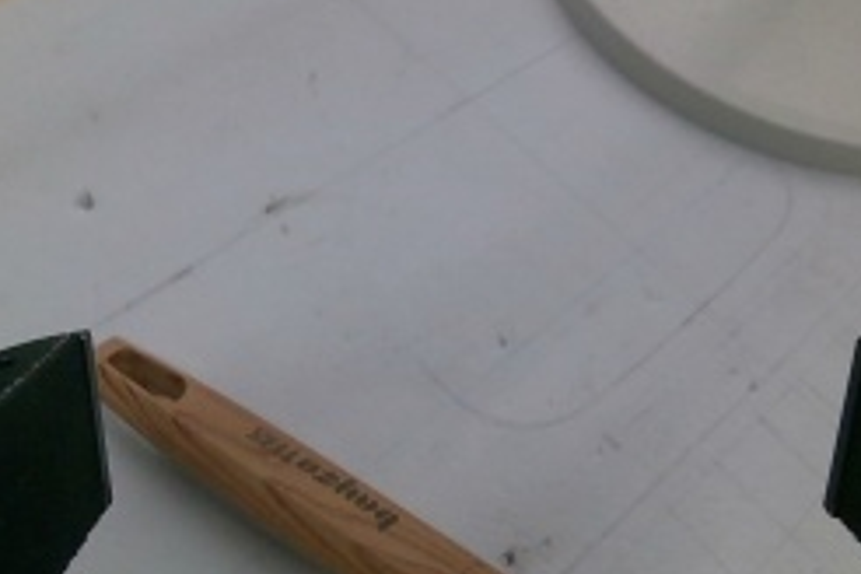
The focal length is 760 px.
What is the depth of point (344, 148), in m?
0.236
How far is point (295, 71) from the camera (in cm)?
25.1
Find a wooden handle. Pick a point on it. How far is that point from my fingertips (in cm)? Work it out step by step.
Where the fingertips would meet: pixel (461, 368), depth ~ 11.2 cm
Wooden handle: pixel (295, 491), depth ~ 16.4 cm
Forward = object depth - fingertip depth = 16.4 - 11.2 = 5.2 cm
Right of the fingertips ~ -3.1 cm
Down from the fingertips ~ 3.0 cm
Straight-line distance = sqrt(forward**2 + right**2 + down**2) = sqrt(5.2**2 + (-3.1)**2 + 3.0**2) = 6.8 cm
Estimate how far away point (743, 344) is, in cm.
21.4
